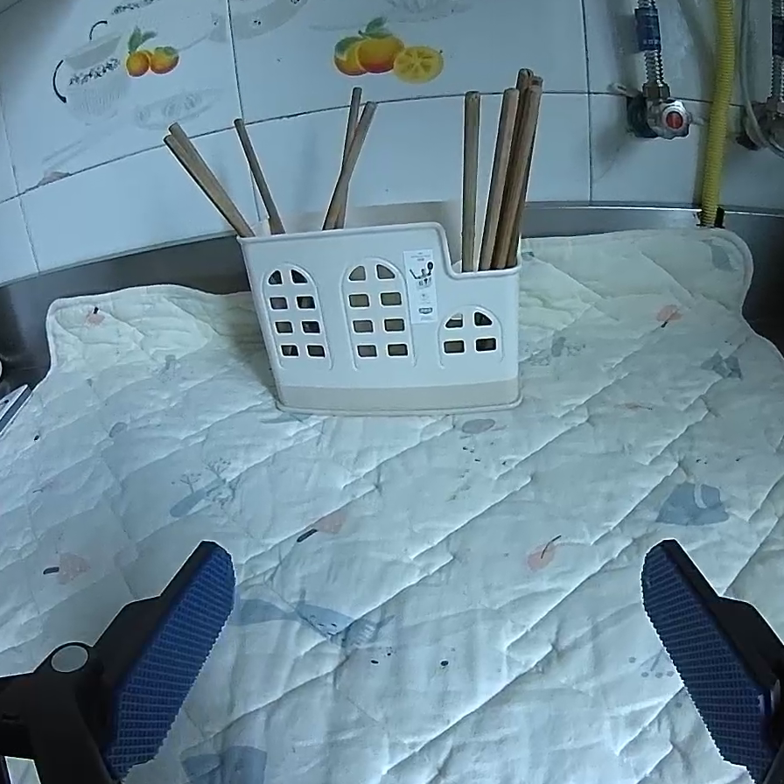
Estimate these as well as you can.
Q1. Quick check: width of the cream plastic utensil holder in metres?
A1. About 0.185 metres

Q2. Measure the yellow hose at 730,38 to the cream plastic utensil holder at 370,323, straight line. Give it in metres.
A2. About 0.411 metres

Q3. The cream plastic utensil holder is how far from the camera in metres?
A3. About 0.365 metres

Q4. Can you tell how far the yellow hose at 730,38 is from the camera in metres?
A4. About 0.348 metres

